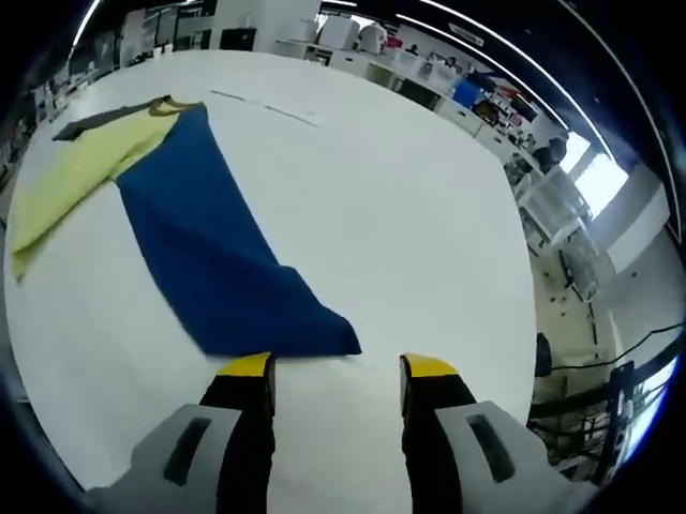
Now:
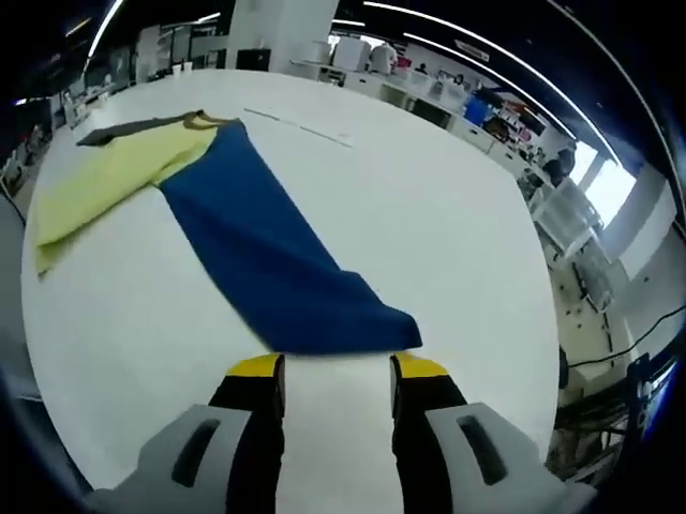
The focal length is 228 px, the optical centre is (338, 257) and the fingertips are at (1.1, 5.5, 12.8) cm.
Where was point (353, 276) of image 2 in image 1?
[289, 272]
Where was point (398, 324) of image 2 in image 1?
[335, 329]
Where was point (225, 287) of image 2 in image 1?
[167, 290]
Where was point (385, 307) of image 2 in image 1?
[322, 309]
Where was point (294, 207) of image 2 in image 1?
[240, 197]
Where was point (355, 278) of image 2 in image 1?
[291, 274]
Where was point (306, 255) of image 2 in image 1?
[244, 250]
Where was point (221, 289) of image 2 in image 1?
[163, 292]
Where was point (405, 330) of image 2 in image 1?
[342, 335]
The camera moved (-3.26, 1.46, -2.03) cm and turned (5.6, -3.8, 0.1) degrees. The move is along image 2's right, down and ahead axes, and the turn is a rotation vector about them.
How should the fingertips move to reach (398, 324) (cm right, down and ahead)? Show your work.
In image 1: (335, 329)
Lens distortion: small
Corrected for the turn = (335, 329) rotated by (-5.6, 3.8, -0.1) degrees = (350, 354)
Shift in x = 350 - 398 = -48 px
Pixels from centre = 350 - 338 = 12 px
Depth = (focal length · move right - pixels from centre · move ahead) / shift = (228 · (-3.26) - 12 · (-2.03)) / (-48) = (-743.28 - (-24.36)) / (-48) = -718.92 / (-48) = 15.0 cm
Right of the camera ≈ 4.2 cm
Down from the camera ≈ 4.7 cm
From the fingertips = (right, down, depth) - fingertips = (4.2, 4.7, 15.0) - (1.1, 5.5, 12.8) = (3.1, -0.8, 2.2) cm
Between the fingers? no
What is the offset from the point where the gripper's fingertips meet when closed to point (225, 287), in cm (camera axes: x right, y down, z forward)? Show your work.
In image 1: (167, 290)
Lens distortion: too large to triangulate
Estimated depth ≈ 15.8 cm
Right of the camera ≈ -8.6 cm
Down from the camera ≈ 2.3 cm
From the fingertips = (right, down, depth) - fingertips = (-8.6, 2.3, 15.8) - (1.1, 5.5, 12.8) = (-9.7, -3.2, 3.0) cm
Between the fingers? no
